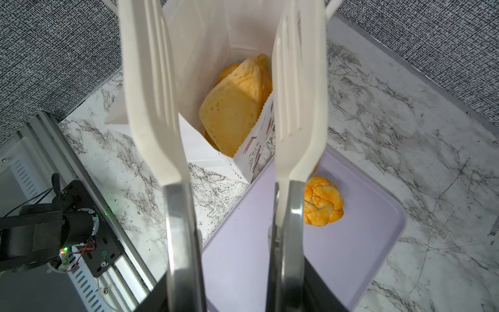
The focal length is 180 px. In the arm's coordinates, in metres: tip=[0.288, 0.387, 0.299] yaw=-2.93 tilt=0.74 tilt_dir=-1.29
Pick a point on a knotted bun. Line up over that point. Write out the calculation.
Knotted bun: pixel (322, 201)
Where the gripper would land: (248, 213)
Error right in the image: about 0.135 m
Error up in the image: about 0.022 m
Image right, in the arm's axes = (cos(yaw), sin(yaw)) = (cos(-2.93), sin(-2.93)) = (-0.978, -0.210)
Image up, in the arm's axes = (-sin(yaw), cos(yaw)) = (0.210, -0.978)
Move = error right * image right + error up * image up = 0.135 * (-0.978, -0.210) + 0.022 * (0.210, -0.978) = (-0.127, -0.050) m
Target = tip + move = (0.288, 0.387) + (-0.127, -0.050) = (0.161, 0.337) m
Length of the move = sqrt((-0.127)^2 + (-0.050)^2) = 0.136 m
Already lined up (within 0.02 m)? 0.136 >= 0.02, so no
